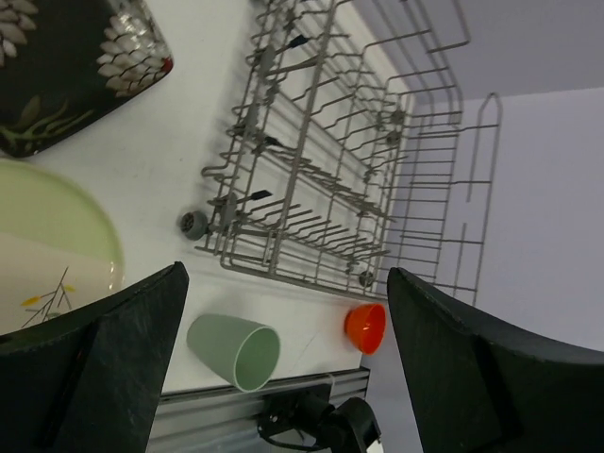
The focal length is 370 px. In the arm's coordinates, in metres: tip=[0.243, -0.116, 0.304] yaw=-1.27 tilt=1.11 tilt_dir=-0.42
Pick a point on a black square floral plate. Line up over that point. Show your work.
Black square floral plate: at (76, 57)
Spot straight below the gripper: (32, 219)
Offset right in the picture ≈ 0.044 m
Offset up in the picture ≈ 0.146 m
Picture right, in the arm's axes = (cos(yaw), sin(yaw)) = (cos(-1.27), sin(-1.27)) = (0.296, -0.955)
Picture up, in the arm's axes = (-sin(yaw), cos(yaw)) = (0.955, 0.296)
Move = offset right * picture right + offset up * picture up = 0.044 * (0.296, -0.955) + 0.146 * (0.955, 0.296) = (0.152, 0.001) m
Target = tip + move = (0.243, -0.116) + (0.152, 0.001) = (0.395, -0.115) m
Length of the move = sqrt(0.152^2 + 0.001^2) = 0.152 m
Already lined up (within 0.02 m)? 0.152 >= 0.02, so no
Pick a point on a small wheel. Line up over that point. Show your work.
Small wheel: at (193, 222)
Spot straight below the gripper: (32, 219)
Offset right in the picture ≈ 0.149 m
Offset up in the picture ≈ -0.014 m
Picture right, in the arm's axes = (cos(yaw), sin(yaw)) = (cos(-1.27), sin(-1.27)) = (0.296, -0.955)
Picture up, in the arm's axes = (-sin(yaw), cos(yaw)) = (0.955, 0.296)
Move = offset right * picture right + offset up * picture up = 0.149 * (0.296, -0.955) + (-0.014) * (0.955, 0.296) = (0.031, -0.146) m
Target = tip + move = (0.243, -0.116) + (0.031, -0.146) = (0.274, -0.262) m
Length of the move = sqrt(0.031^2 + (-0.146)^2) = 0.149 m
Already lined up (within 0.02 m)? 0.149 >= 0.02, so no
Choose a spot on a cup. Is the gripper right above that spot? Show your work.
Cup: at (238, 348)
Spot straight below the gripper: (32, 219)
Offset right in the picture ≈ 0.152 m
Offset up in the picture ≈ -0.149 m
Picture right, in the arm's axes = (cos(yaw), sin(yaw)) = (cos(-1.27), sin(-1.27)) = (0.296, -0.955)
Picture up, in the arm's axes = (-sin(yaw), cos(yaw)) = (0.955, 0.296)
Move = offset right * picture right + offset up * picture up = 0.152 * (0.296, -0.955) + (-0.149) * (0.955, 0.296) = (-0.097, -0.189) m
Target = tip + move = (0.243, -0.116) + (-0.097, -0.189) = (0.146, -0.305) m
Length of the move = sqrt((-0.097)^2 + (-0.189)^2) = 0.212 m
Lined up (within 0.02 m)? 0.212 >= 0.02, so no
